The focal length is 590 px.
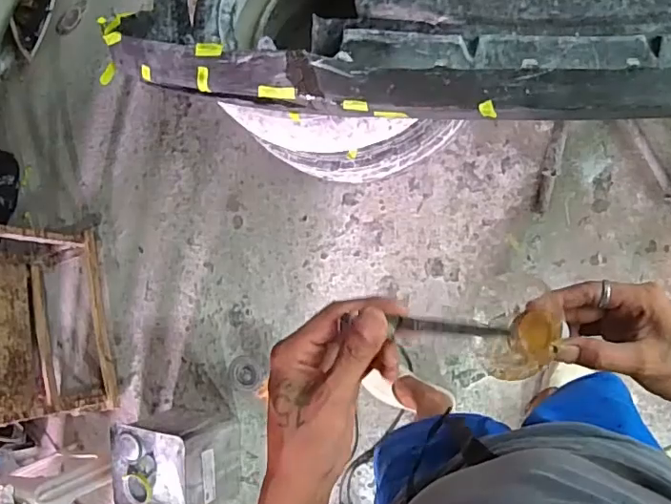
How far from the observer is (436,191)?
1.468 metres

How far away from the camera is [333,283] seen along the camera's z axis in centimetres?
153.9

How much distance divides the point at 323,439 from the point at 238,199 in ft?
4.446

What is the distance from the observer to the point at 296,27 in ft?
5.613

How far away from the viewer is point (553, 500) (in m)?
0.329

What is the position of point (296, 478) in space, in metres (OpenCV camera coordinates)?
(-0.029, 0.144, 0.359)

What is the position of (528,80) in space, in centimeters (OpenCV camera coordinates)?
(25.8, -23.7, 74.9)

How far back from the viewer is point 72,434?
182.8 cm

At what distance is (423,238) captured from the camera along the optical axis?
1.476 m

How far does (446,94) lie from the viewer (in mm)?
779

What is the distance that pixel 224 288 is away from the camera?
1.632 metres

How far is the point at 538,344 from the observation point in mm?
367

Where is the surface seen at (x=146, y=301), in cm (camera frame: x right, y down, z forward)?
(-58.3, 14.5, 172.2)
